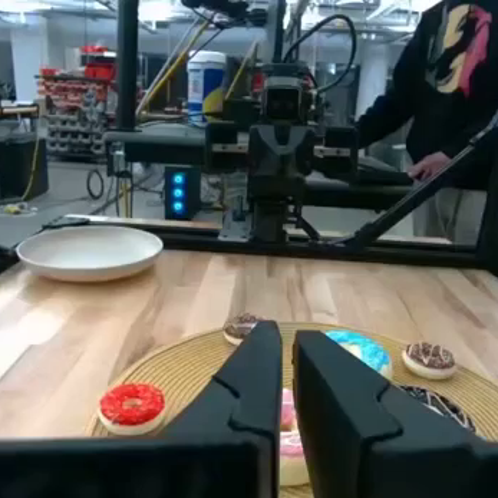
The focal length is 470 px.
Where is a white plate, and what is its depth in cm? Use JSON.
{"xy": [96, 253], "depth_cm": 70.2}
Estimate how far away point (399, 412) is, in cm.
6.5
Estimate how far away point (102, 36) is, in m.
4.57
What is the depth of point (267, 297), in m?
0.60
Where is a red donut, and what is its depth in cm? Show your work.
Pixel: (132, 403)
Edges: (99, 409), (164, 409)
Size in pixels = 164 - 99 = 65 px
Actual size ≈ 4.6 cm
Depth = focal length · actual size / size in pixels = 470 · 4.6 / 65 = 33.3 cm
